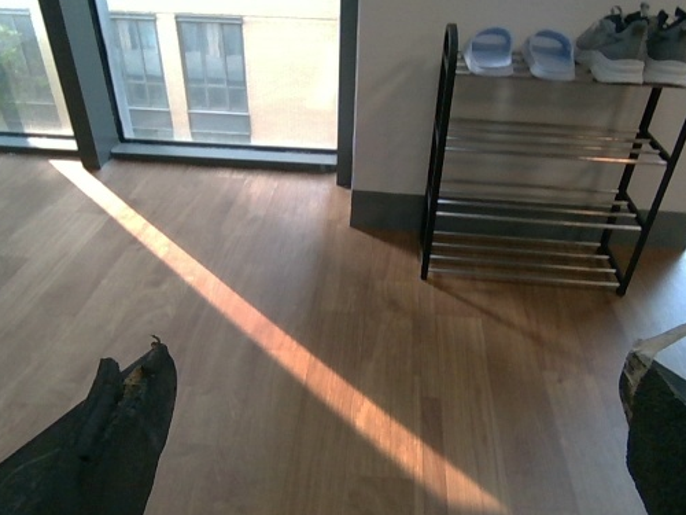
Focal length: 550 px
Measured from the camera, is the surface at (184, 169) farther than the surface at (491, 490)? True or false?
True.

How far is it from the surface at (358, 478) over to the surface at (184, 169)?
47.9 inches.

What is the distance between the camera and the surface at (290, 320)?
45.0 inches.

How far do you reckon the surface at (501, 425) is from the surface at (491, 490)?
5.0 inches.

What depth does the camera see the surface at (358, 478) at?
33.4 inches.

